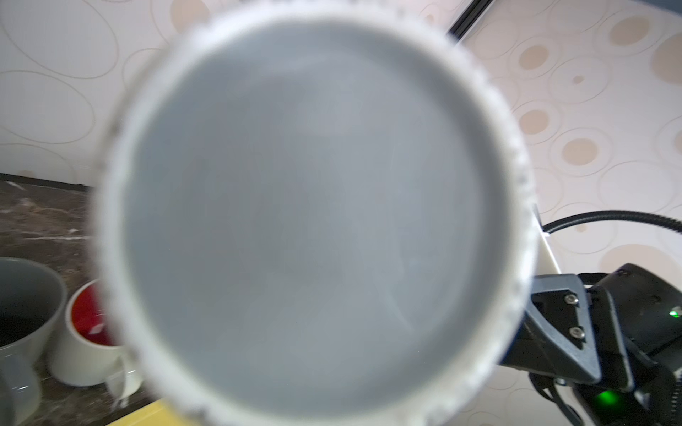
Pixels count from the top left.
A straight line from the surface at [68, 213] to the surface at [95, 74] would be 20.2 centimeters long.
The surface at [606, 187] and the surface at [558, 81] are 25.2 centimeters apart.
The surface at [558, 81] is at a depth of 56.2 centimeters.
Between the surface at [95, 130] and the surface at [607, 194], the distance is 98.2 centimeters.
